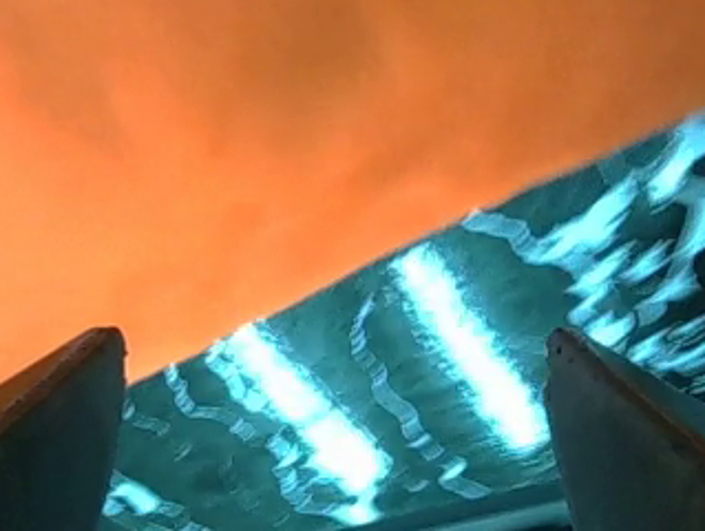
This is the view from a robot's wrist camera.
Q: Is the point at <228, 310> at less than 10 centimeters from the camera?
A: no
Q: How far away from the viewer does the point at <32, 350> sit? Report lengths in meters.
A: 0.22
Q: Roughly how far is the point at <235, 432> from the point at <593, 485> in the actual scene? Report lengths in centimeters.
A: 14
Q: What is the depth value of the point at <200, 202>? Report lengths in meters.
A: 0.18
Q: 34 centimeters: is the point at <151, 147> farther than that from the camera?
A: no
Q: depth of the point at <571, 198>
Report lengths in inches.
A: 7
